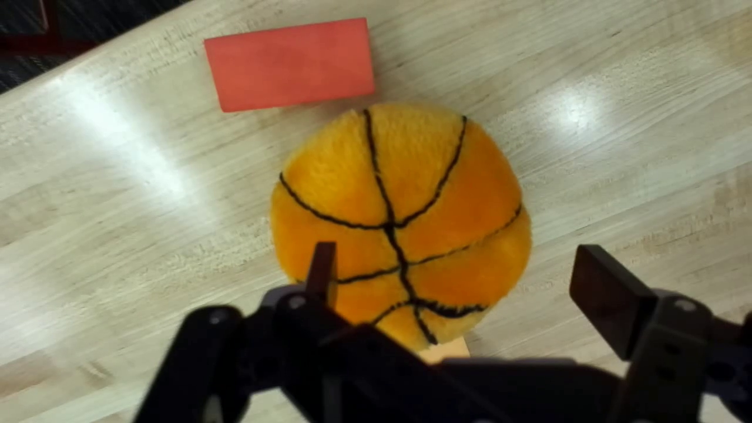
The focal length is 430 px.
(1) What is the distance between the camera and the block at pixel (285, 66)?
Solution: Roughly 21.8 centimetres.
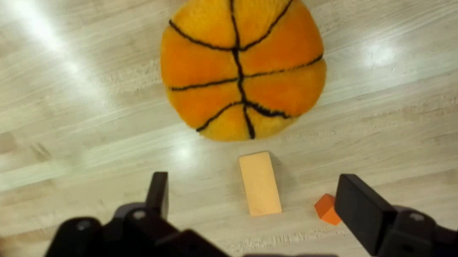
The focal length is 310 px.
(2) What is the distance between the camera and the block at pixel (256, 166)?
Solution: Roughly 37.5 centimetres.
